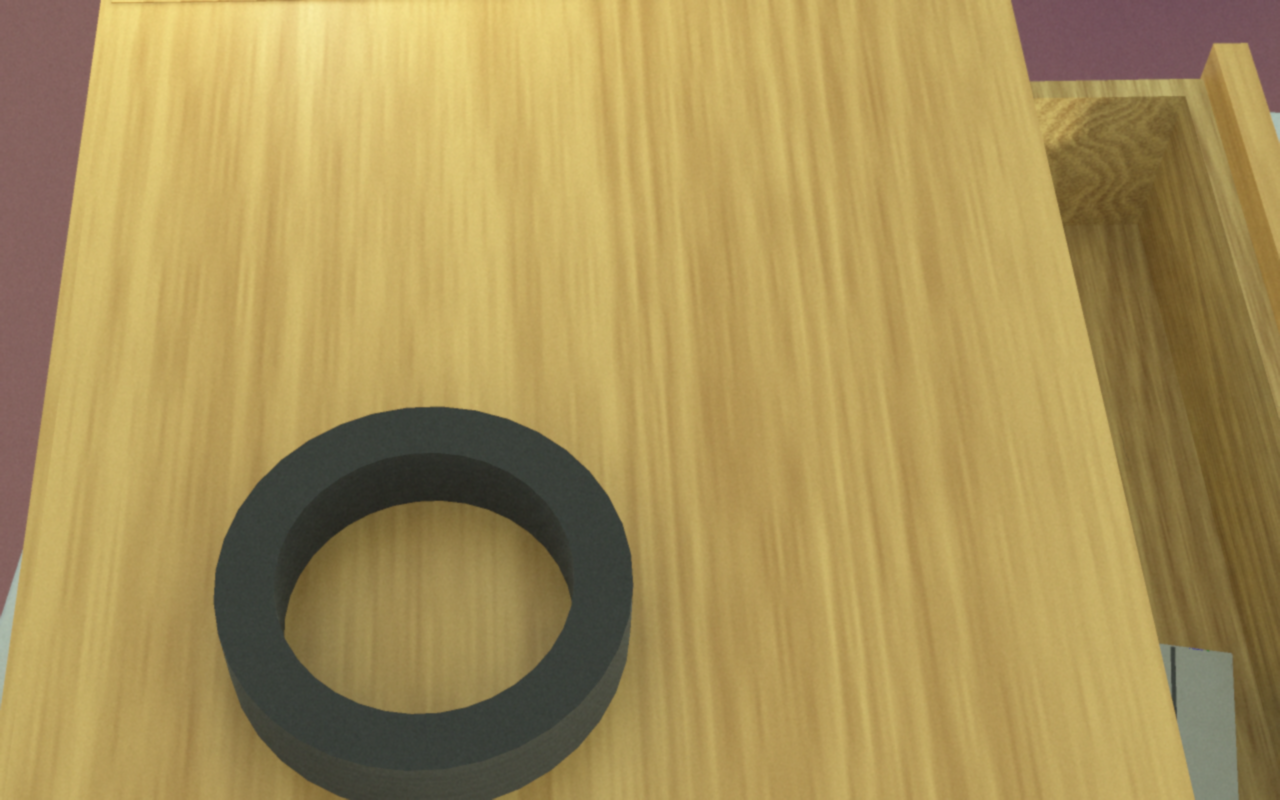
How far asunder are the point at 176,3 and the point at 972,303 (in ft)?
0.911

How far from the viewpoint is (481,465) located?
0.526 m

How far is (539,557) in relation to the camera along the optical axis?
535 mm

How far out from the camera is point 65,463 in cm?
54.7

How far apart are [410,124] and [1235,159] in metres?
0.275

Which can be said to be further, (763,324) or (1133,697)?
(763,324)

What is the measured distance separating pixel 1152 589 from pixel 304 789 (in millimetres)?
301

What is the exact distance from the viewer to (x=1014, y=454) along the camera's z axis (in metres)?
0.560

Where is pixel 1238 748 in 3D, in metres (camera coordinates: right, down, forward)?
(0.188, 0.109, 0.623)

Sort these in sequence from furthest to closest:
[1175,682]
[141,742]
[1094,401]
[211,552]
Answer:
[1175,682]
[1094,401]
[211,552]
[141,742]

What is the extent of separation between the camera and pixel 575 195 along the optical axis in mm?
609

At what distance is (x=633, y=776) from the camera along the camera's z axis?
0.500m

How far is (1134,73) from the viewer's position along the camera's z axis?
2160mm

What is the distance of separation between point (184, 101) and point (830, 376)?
8.81 inches

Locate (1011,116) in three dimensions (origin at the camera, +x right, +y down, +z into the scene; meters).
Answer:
(0.119, -0.091, 0.635)

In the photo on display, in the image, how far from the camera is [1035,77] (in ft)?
7.057

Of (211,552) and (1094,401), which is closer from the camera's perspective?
(211,552)

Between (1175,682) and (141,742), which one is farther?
(1175,682)

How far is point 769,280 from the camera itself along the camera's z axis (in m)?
0.593

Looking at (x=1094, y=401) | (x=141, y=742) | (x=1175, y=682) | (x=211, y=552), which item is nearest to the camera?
(x=141, y=742)

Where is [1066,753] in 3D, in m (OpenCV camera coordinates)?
(0.109, 0.090, 0.508)

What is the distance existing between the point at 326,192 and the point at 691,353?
12.5 centimetres

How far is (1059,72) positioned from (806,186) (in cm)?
162.0
